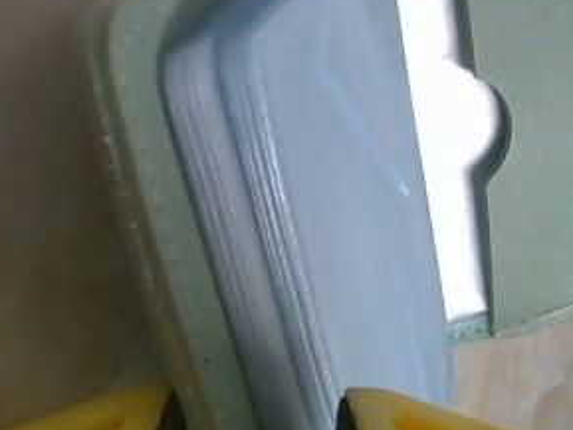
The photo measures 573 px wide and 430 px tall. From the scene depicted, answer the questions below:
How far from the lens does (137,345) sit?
4.25 inches

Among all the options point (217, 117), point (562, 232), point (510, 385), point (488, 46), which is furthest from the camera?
point (510, 385)

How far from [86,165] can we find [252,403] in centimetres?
3.5

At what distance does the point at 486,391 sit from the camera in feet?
0.74

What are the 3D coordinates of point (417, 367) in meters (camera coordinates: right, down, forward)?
(0.021, 0.025, 0.131)

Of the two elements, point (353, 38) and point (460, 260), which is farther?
point (460, 260)

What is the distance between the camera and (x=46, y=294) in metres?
0.09

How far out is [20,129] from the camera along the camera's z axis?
0.288ft

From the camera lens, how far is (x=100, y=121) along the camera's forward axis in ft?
0.26

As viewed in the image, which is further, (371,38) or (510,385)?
(510,385)

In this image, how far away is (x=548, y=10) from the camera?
13.3 centimetres

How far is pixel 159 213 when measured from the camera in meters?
0.08

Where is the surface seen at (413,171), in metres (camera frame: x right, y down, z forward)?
(0.020, -0.007, 0.125)

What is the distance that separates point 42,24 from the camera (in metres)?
0.09

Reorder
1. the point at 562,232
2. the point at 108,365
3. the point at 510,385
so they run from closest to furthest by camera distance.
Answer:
1. the point at 108,365
2. the point at 562,232
3. the point at 510,385

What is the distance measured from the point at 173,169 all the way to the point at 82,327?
0.096ft

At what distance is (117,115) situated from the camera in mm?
77

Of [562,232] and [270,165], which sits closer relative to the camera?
[270,165]

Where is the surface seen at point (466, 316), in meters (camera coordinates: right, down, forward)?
(0.035, 0.019, 0.154)

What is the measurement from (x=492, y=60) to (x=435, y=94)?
0.038ft

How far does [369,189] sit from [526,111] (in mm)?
45

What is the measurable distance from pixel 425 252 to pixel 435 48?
34mm
